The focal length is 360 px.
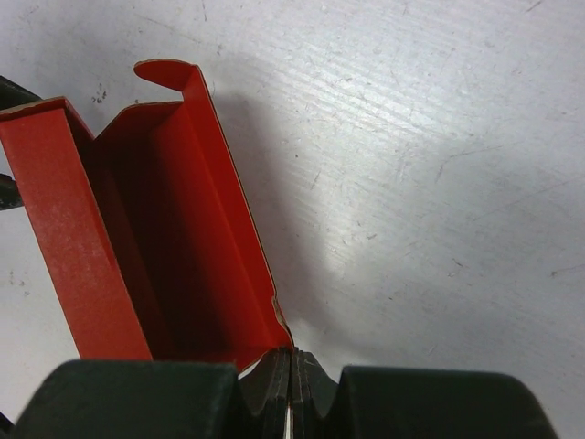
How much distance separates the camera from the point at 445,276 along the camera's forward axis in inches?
5.75

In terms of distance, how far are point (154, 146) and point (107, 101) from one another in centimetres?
5.2

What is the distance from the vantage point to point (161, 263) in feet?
0.56

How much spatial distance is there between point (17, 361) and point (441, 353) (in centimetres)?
27.0

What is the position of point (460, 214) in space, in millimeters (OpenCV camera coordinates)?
(67, -2, 141)

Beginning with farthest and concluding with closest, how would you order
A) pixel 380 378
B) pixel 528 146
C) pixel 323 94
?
pixel 323 94, pixel 528 146, pixel 380 378

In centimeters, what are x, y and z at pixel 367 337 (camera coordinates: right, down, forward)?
(3.4, 5.3, 16.0)

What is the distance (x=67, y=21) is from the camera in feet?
0.63

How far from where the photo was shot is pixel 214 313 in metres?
0.17

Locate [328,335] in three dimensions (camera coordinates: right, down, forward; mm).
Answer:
(18, 54, 166)

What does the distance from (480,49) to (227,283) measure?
139 millimetres

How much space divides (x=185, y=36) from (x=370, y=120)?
0.10 m

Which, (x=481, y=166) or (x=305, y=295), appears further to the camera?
(x=305, y=295)

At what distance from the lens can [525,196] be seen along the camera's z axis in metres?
0.13

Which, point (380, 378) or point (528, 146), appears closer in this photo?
point (380, 378)

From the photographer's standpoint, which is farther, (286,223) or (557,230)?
(286,223)

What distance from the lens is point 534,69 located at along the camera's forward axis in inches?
5.01

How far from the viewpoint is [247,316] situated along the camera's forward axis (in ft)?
0.53

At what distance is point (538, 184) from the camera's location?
0.431 feet

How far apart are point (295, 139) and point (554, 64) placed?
0.10m

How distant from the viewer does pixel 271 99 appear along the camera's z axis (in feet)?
0.53

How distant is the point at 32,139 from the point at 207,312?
97 mm

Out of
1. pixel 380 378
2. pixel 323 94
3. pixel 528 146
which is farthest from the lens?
pixel 323 94
